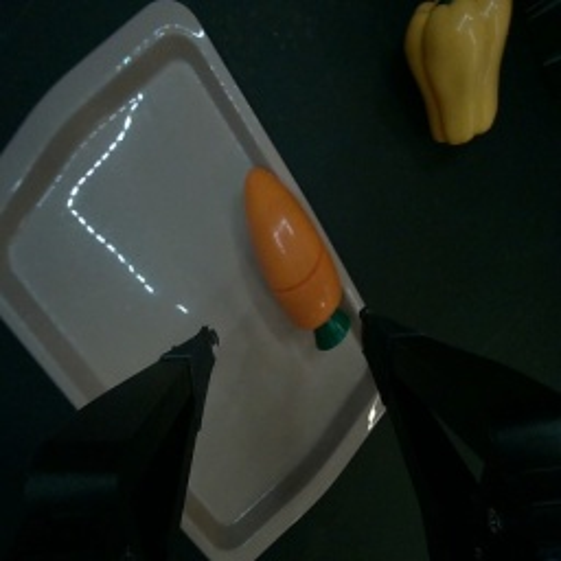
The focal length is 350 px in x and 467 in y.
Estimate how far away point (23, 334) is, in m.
0.17
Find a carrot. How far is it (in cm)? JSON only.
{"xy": [292, 246], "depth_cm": 16.5}
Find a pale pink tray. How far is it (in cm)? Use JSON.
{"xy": [132, 198], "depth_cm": 17.8}
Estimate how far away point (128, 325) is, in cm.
18.6
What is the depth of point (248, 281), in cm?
19.3
